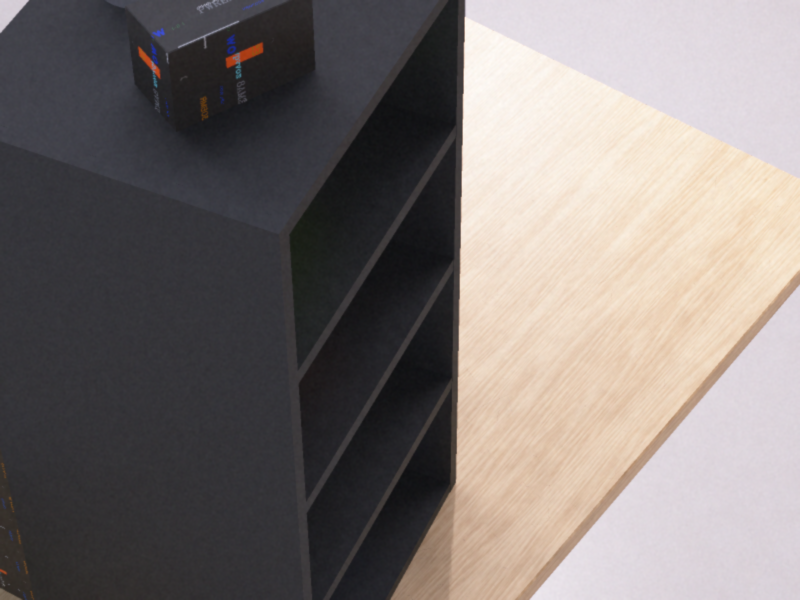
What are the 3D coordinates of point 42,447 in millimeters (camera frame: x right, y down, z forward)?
(-318, 131, 1994)

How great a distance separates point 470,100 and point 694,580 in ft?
2.60

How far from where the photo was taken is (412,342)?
7.235 feet

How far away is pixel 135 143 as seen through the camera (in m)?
1.70

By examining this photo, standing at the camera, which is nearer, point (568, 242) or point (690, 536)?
point (568, 242)

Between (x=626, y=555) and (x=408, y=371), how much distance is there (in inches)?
39.62

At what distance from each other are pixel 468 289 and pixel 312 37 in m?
0.85

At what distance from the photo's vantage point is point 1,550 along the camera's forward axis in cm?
221.6

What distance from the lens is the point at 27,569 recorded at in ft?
7.26

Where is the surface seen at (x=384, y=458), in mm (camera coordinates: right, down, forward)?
(-15, 152, 2150)

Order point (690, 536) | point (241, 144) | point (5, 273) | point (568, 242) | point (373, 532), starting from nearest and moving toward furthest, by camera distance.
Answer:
point (241, 144) → point (5, 273) → point (373, 532) → point (568, 242) → point (690, 536)

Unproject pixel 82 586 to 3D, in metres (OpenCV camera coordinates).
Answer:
(-0.304, 0.274, 2.144)

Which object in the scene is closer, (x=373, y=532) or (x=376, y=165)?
(x=376, y=165)

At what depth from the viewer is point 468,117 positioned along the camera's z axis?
2.74 metres

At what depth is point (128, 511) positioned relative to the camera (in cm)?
200.8

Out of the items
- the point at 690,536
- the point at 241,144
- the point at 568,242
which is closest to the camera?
the point at 241,144

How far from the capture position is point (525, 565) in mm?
2293

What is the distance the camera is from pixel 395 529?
2.31 meters

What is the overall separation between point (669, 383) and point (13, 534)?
29.06 inches

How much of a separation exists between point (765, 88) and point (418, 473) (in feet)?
5.37

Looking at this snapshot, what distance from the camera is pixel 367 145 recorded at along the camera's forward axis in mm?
1945

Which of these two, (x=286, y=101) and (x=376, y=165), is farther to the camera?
(x=376, y=165)

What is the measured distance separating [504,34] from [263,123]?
7.228 ft
